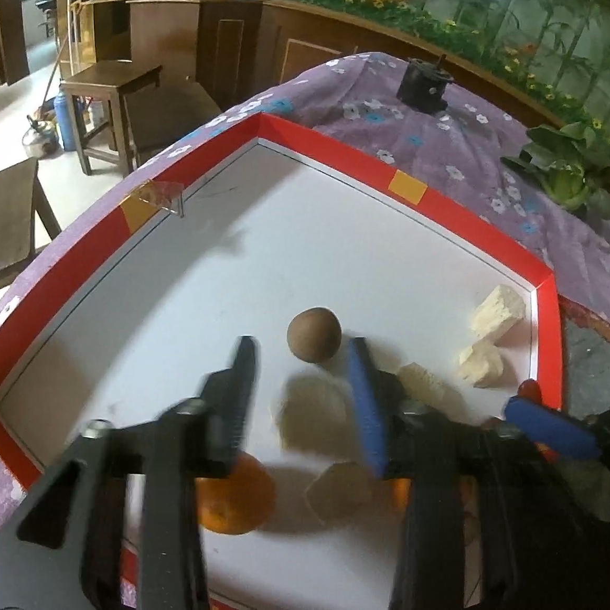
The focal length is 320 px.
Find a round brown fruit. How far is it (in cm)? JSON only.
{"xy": [314, 335], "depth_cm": 12.6}
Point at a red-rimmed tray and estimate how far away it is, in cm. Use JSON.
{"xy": [334, 148], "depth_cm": 22.1}
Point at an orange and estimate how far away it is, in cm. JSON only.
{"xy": [234, 498], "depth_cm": 8.2}
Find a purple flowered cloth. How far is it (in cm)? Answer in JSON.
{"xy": [452, 138], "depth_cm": 34.5}
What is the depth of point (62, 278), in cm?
12.4
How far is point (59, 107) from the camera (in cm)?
104.0
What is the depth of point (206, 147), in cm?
19.1
